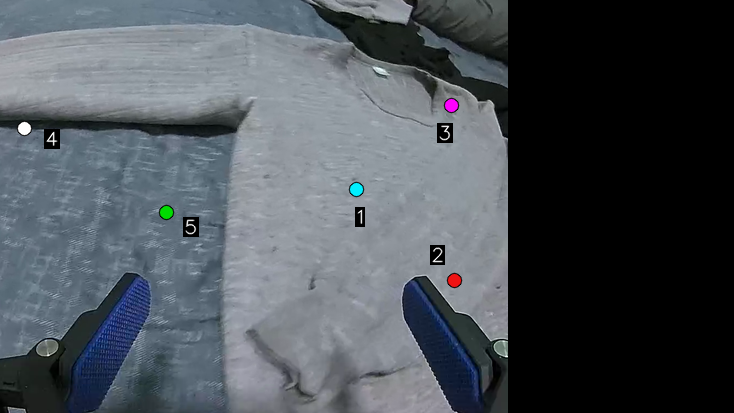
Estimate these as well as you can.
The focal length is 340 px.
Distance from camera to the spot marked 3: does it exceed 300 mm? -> yes
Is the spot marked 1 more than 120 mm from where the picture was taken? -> yes
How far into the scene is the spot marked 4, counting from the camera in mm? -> 221 mm
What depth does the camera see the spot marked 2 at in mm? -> 244 mm
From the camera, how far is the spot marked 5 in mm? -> 227 mm
